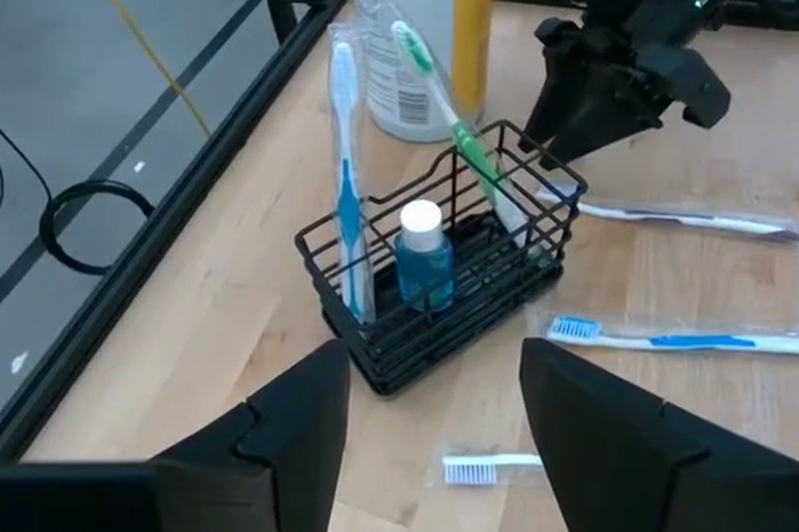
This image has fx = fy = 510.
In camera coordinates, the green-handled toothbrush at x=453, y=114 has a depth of 284 mm.
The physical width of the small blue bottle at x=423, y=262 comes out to 34 mm.
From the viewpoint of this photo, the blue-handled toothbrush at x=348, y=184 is 261 mm away.
